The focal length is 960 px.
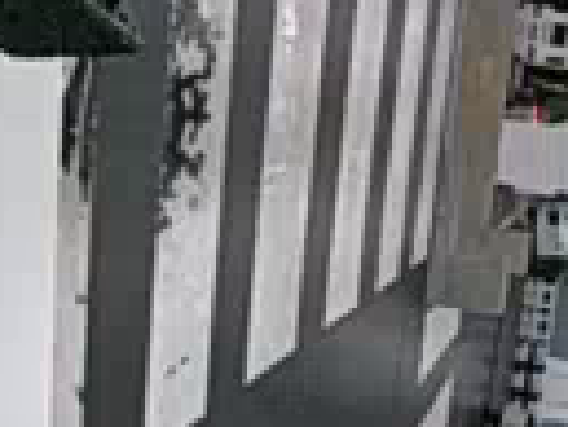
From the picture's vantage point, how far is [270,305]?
3.50 metres

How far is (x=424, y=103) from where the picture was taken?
18.652 feet

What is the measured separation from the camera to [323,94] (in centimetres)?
378.5

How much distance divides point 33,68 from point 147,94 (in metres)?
1.82

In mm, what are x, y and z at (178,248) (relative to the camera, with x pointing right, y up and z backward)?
(-271, -100, -2703)

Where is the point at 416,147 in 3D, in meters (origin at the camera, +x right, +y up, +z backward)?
(0.778, 0.384, -5.576)

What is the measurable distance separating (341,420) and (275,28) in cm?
228.3

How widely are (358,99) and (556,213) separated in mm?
9860

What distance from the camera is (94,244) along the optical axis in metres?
2.29

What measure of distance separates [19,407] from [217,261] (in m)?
2.32

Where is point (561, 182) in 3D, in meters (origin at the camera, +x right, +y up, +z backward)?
(2.626, 0.307, -8.830)

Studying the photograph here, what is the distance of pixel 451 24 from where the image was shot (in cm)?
616.3

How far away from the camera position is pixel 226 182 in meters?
2.98

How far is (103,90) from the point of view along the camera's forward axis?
2255 mm

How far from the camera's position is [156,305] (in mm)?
2630

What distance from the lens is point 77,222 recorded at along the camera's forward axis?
220.7 centimetres

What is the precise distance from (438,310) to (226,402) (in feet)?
14.17
